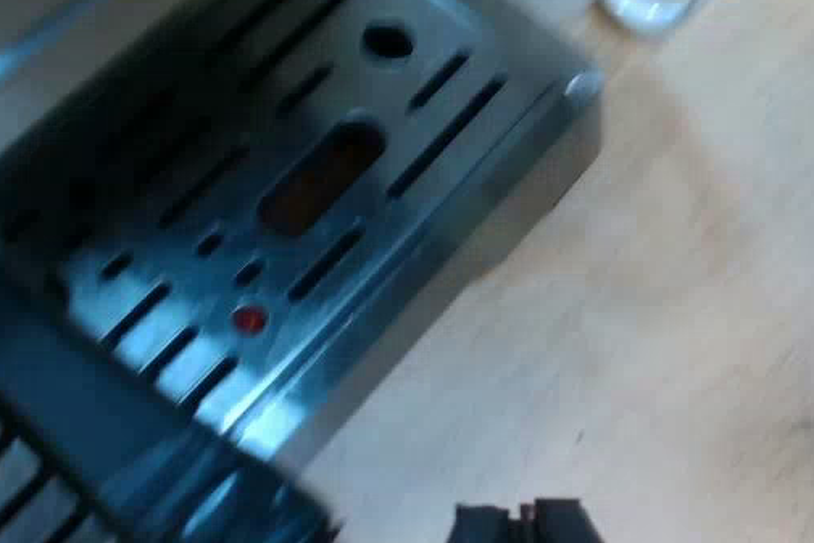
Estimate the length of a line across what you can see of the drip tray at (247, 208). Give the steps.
Physical size: about 13.3 cm
Edges: (162, 29), (446, 303)
Apparent size = sqrt((446 - 162)^2 + (303 - 29)^2) = 395 px
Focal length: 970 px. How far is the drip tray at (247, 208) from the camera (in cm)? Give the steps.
Distance from the camera = focal length * physical size / apparent size = 970 * 13.3 / 395 = 32.7 cm
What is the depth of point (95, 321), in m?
0.298
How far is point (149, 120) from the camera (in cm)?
32.3
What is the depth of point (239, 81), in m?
0.334
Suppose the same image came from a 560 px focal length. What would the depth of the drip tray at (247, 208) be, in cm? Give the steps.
Distance from the camera = focal length * physical size / apparent size = 560 * 13.3 / 395 = 18.9 cm
